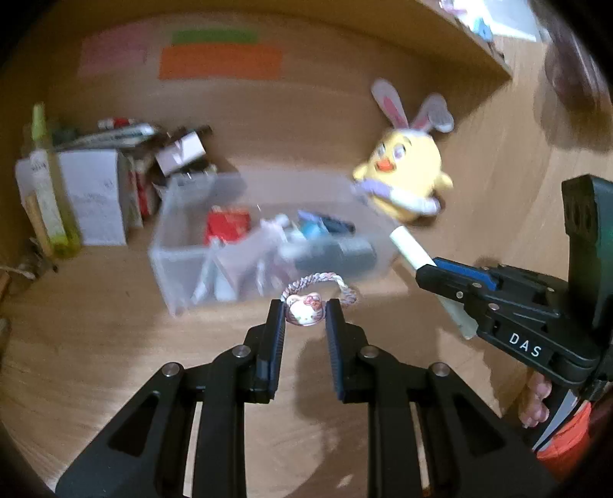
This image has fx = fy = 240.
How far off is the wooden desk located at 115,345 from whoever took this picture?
Roughly 14.9 cm from the viewpoint.
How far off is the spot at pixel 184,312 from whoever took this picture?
Roughly 20.1 cm from the viewpoint.
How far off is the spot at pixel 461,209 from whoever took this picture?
Roughly 36.8 cm from the viewpoint.
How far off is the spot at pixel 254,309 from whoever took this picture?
Roughly 22.4 cm from the viewpoint.
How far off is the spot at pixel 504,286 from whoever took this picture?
Roughly 13.6 cm from the viewpoint.
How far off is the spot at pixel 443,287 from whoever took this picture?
Roughly 13.9 cm from the viewpoint.
